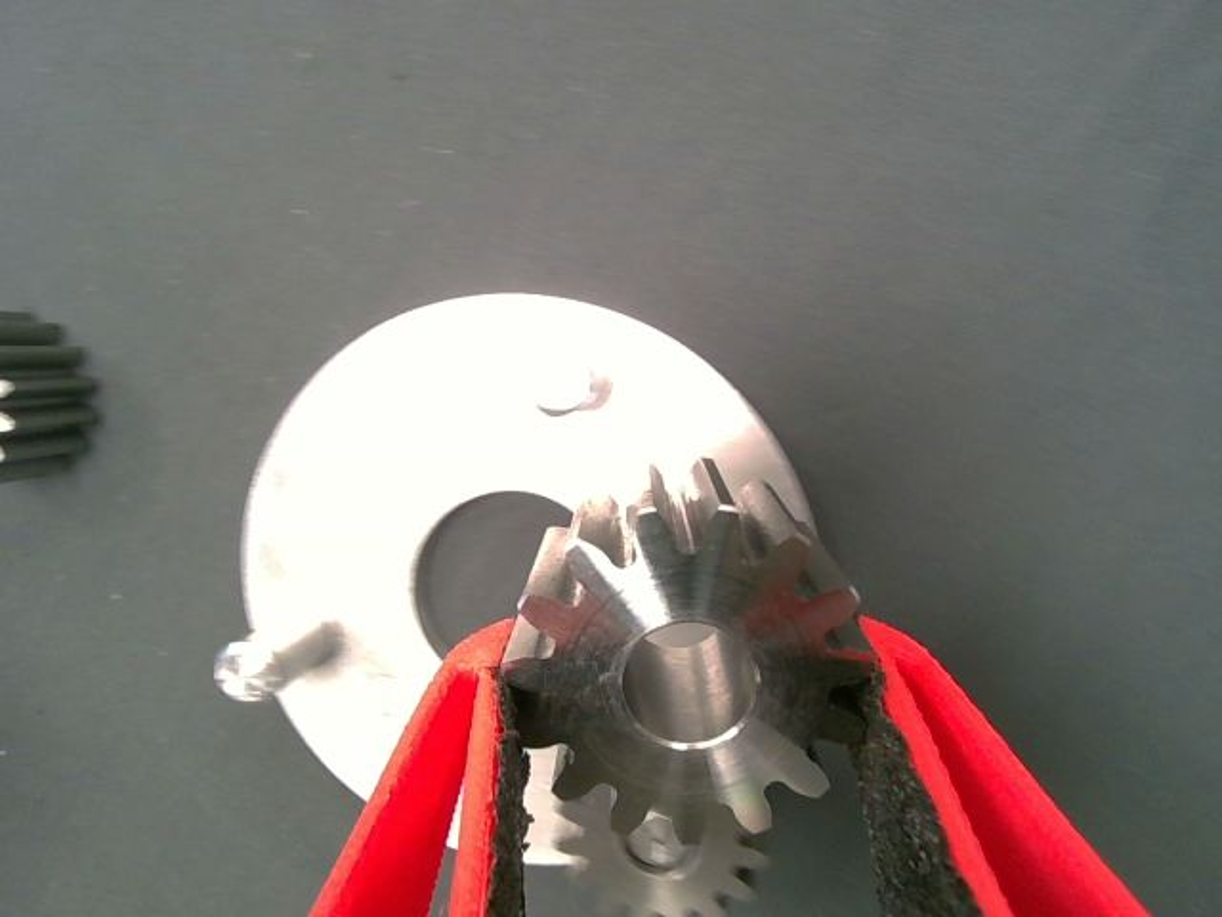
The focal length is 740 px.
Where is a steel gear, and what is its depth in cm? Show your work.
Location: (642, 874)
Edge pixels: (562, 843), (748, 873)
Span in pixels = √((748 - 562)² + (873 - 843)²) = 188 px
Actual span ≈ 2.6 cm
Distance = focal length × actual span / span in pixels = 740 × 2.6 / 188 = 10.2 cm
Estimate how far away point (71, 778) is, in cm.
20.3
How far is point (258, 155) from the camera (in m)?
0.170
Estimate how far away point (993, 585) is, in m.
0.162
